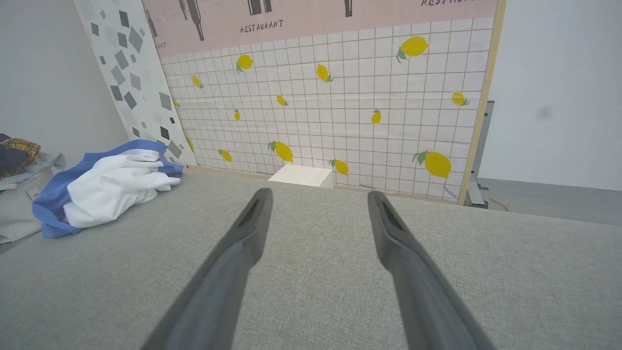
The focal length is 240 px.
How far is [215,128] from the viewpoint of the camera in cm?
110.7

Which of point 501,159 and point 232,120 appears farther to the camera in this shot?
point 232,120

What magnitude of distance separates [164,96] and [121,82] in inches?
12.98

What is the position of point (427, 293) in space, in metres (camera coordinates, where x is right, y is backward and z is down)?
(0.031, -0.062, 0.031)

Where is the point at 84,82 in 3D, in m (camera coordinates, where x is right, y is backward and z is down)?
(-1.265, -1.283, -0.508)

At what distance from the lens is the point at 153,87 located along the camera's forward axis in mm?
1148

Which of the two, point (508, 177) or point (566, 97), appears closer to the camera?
point (566, 97)

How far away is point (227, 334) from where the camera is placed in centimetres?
6.1

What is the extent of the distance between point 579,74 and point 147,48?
1.567 m

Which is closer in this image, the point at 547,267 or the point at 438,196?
the point at 547,267

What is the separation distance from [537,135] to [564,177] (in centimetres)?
18.0

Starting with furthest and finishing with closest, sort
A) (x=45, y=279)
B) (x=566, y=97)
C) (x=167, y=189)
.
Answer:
(x=566, y=97), (x=167, y=189), (x=45, y=279)

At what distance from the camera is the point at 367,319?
19.6 centimetres

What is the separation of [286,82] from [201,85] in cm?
41.7

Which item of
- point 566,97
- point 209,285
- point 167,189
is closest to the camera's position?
point 209,285

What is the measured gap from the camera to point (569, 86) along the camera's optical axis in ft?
2.187

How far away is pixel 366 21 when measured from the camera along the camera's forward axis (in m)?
0.674

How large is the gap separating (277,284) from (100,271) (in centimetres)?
22.5

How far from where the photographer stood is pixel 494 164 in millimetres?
848

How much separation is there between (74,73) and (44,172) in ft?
1.784

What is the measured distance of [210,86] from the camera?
39.60 inches

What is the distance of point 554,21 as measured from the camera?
2.032 feet

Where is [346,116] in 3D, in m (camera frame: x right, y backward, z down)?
(0.122, -0.825, -0.196)
